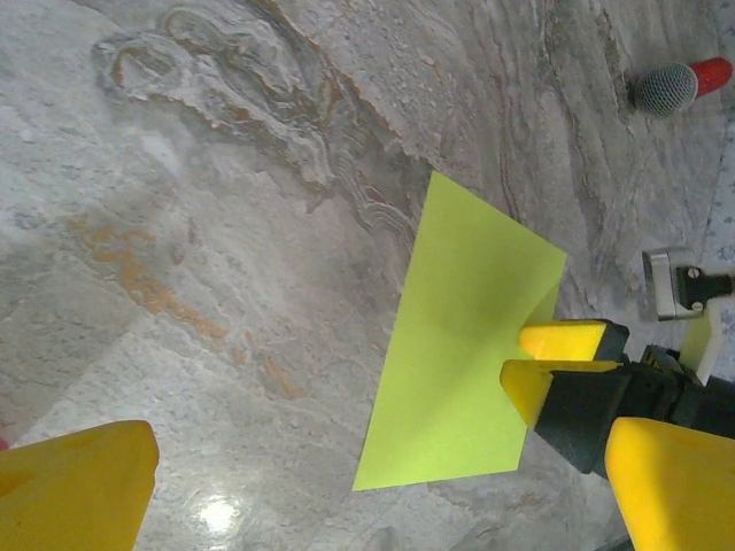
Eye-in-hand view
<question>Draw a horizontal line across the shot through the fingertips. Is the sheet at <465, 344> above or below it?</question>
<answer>above</answer>
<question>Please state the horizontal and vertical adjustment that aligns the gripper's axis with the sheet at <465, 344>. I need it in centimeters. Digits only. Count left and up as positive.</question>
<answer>(-6.0, -10.4)</answer>
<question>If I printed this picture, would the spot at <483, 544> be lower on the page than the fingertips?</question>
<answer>yes</answer>
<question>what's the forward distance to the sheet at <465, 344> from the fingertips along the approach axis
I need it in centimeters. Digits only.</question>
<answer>19.0</answer>
